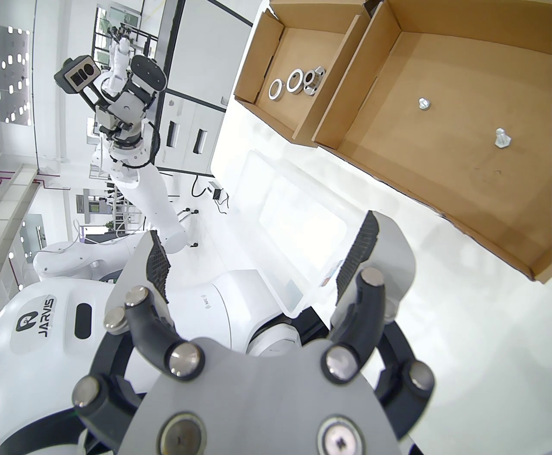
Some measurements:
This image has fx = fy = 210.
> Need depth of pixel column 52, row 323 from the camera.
0.302 m
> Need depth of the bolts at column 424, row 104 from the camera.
0.263 m
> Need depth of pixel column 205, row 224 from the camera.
2.984 m
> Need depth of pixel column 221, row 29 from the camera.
0.774 m
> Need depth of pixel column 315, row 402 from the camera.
0.051 m
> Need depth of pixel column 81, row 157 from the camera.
5.036 m
